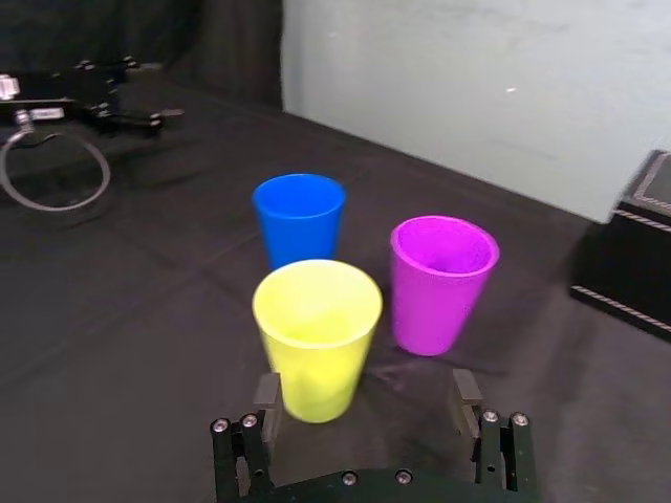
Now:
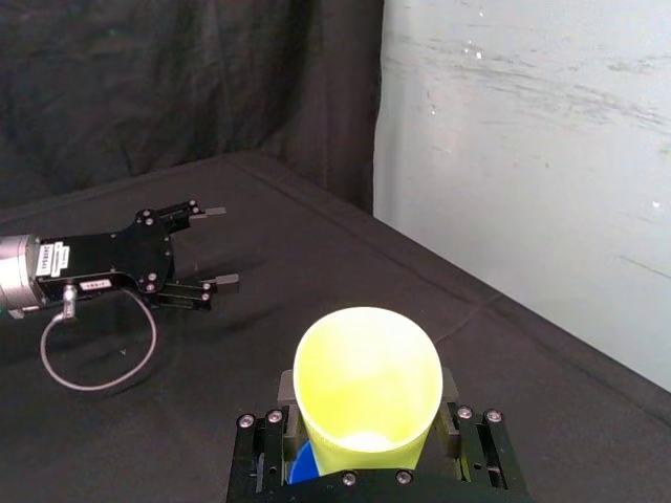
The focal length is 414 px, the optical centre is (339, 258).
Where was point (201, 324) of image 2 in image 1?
[143, 181]
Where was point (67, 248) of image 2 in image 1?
[15, 80]
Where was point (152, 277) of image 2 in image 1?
[103, 105]
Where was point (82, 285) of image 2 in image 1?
[34, 112]
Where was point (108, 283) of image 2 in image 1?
[60, 113]
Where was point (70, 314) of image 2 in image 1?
[29, 131]
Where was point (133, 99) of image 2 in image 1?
[29, 1]
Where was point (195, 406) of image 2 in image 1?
[151, 226]
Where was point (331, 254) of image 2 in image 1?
[253, 135]
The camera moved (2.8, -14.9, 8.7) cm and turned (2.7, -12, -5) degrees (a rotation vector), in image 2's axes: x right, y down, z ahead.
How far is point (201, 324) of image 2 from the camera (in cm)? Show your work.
Same point in image 1: (143, 181)
Lens distortion: small
Without the rotation = (143, 181) rotated by (-2.7, 12, 5) degrees = (248, 194)
Disparity in y = 194 - 324 = -130 px
Pixels from centre = 194 - 258 = -64 px
Depth = (focal length * move down - pixels from centre * move ahead) / disparity = (414 * (-14.9) - (-64) * 8.7) / (-130) = (-6168.6 - (-556.8)) / (-130) = -5611.8 / (-130) = 43.2 cm
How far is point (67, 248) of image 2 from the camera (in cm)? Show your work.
Same point in image 1: (15, 80)
Lens distortion: small
Without the rotation = (15, 80) rotated by (-2.7, 12, 5) degrees = (154, 102)
Disparity in y = 102 - 248 = -146 px
Pixels from centre = 102 - 258 = -156 px
Depth = (focal length * move down - pixels from centre * move ahead) / disparity = (414 * (-14.9) - (-156) * 8.7) / (-146) = (-6168.6 - (-1357.2)) / (-146) = -4811.4 / (-146) = 33.0 cm
